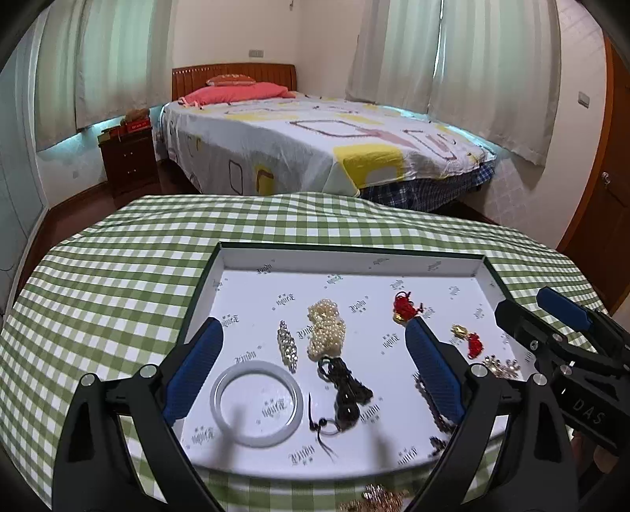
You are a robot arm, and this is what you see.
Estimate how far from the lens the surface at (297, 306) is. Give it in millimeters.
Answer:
229 millimeters.
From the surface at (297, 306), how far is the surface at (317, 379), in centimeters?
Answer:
7.6 centimeters.
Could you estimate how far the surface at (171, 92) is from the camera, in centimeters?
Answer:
145.2 centimeters.
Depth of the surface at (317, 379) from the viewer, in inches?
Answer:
6.8 inches.
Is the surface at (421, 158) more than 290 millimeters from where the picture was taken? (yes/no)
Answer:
Yes.
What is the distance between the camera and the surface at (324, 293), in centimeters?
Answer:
24.4 centimeters.
